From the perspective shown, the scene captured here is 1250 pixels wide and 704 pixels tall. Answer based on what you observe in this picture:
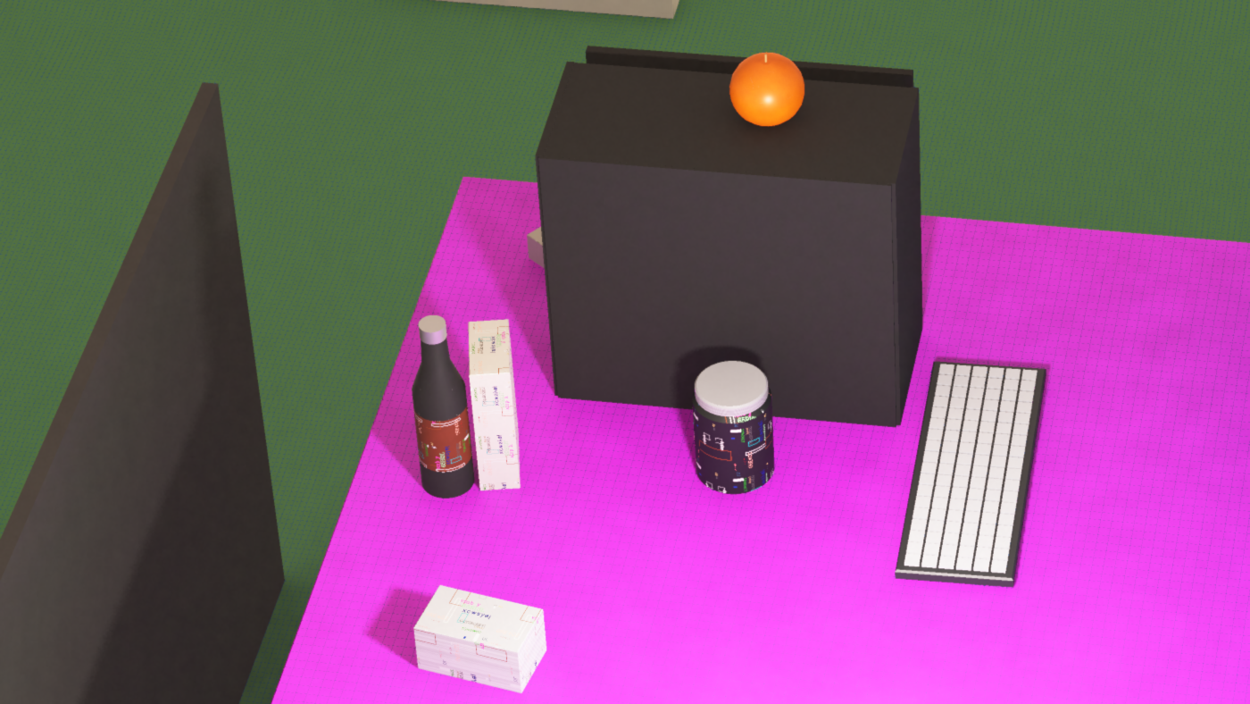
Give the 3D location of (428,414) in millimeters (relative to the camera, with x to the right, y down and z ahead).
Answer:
(-218, 69, 5314)

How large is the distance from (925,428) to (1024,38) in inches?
74.31

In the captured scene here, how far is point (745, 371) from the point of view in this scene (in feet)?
17.488

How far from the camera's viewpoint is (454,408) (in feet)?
17.429

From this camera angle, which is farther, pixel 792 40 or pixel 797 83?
pixel 792 40

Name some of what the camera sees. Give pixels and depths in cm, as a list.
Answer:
- box [494, 405]: 531.7 cm

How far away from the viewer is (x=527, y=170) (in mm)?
7021

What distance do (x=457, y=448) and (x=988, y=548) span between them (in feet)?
1.980

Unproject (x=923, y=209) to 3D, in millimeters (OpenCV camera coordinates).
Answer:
(430, -205, 6902)

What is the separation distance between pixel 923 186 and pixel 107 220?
118.9cm

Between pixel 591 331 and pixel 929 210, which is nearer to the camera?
pixel 591 331

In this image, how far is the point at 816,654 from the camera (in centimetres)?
516.7

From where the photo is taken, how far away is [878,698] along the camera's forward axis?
16.766 ft

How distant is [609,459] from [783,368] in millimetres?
223

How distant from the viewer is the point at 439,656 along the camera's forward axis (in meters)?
5.156

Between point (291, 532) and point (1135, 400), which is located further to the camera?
point (291, 532)

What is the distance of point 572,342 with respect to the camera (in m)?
5.455

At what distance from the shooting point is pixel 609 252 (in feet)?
17.576
